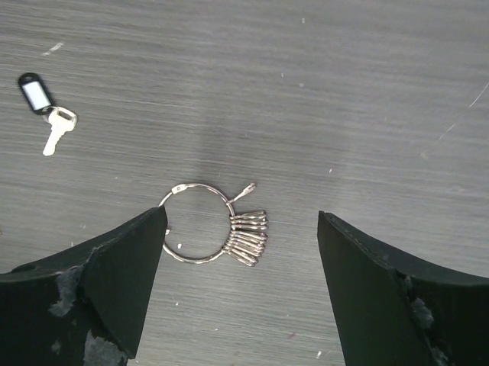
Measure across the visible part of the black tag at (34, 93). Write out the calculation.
Actual span: about 2.2 cm
Edges: (25, 98), (46, 87)
Span in the image = sqrt((46 - 25)^2 + (98 - 87)^2) = 24 px
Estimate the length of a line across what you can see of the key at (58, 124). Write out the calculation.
Actual span: about 4.7 cm
Edges: (44, 148), (68, 110)
Span in the image = sqrt((68 - 44)^2 + (148 - 110)^2) = 45 px
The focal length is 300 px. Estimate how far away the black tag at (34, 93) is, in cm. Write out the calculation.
Distance = focal length * actual span / span in the image = 300 * 2.2 / 24 = 27.5 cm
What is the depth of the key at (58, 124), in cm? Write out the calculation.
Distance = focal length * actual span / span in the image = 300 * 4.7 / 45 = 31.3 cm
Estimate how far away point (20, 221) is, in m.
0.311
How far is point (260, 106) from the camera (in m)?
0.300
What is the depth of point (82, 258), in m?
0.085
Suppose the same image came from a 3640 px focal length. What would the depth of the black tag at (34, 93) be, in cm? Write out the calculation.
Distance = focal length * actual span / span in the image = 3640 * 2.2 / 24 = 333.7 cm
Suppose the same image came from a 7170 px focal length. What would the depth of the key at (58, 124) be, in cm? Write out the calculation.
Distance = focal length * actual span / span in the image = 7170 * 4.7 / 45 = 748.9 cm
